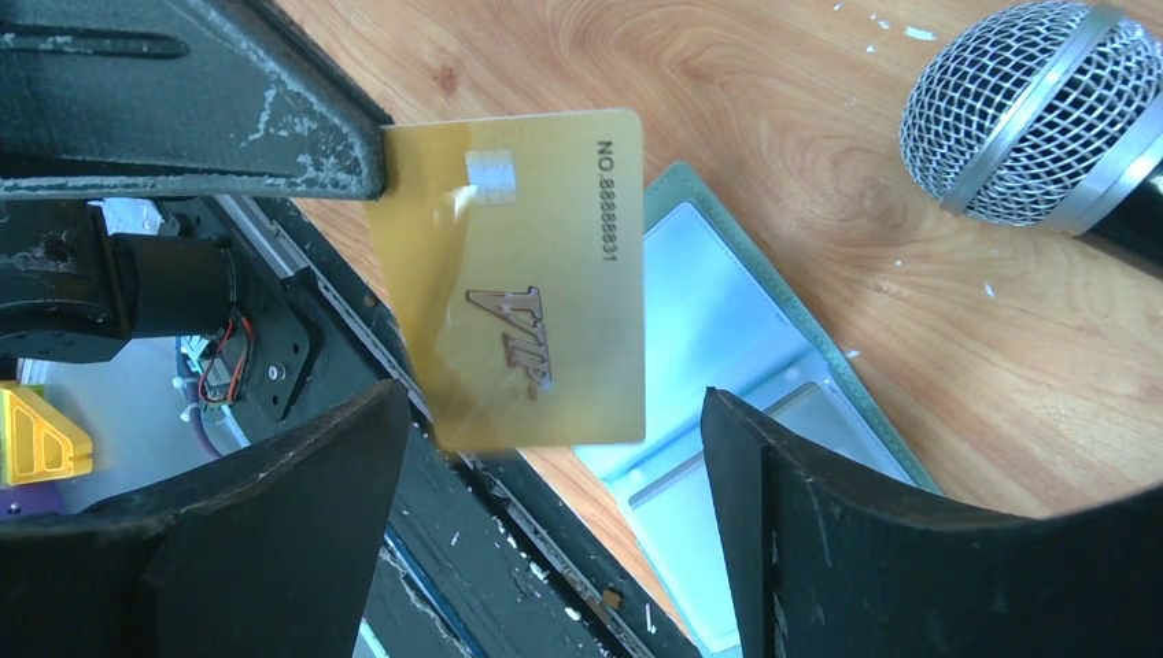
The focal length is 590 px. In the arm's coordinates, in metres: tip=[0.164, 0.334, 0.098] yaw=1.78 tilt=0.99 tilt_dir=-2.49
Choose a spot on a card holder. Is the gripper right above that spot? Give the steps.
Card holder: pixel (737, 339)
Spot straight below the gripper: (552, 396)
Error right in the picture ~ 0.023 m
Error up in the picture ~ 0.012 m
Picture right, in the arm's axes = (cos(yaw), sin(yaw)) = (cos(1.78), sin(1.78)) = (-0.208, 0.978)
Picture up, in the arm's axes = (-sin(yaw), cos(yaw)) = (-0.978, -0.208)
Move = error right * picture right + error up * picture up = 0.023 * (-0.208, 0.978) + 0.012 * (-0.978, -0.208) = (-0.017, 0.020) m
Goal = tip + move = (0.164, 0.334) + (-0.017, 0.020) = (0.147, 0.354) m
Distance to move = sqrt((-0.017)**2 + 0.020**2) = 0.026 m
Lined up (within 0.02 m)? 0.026 >= 0.02, so no
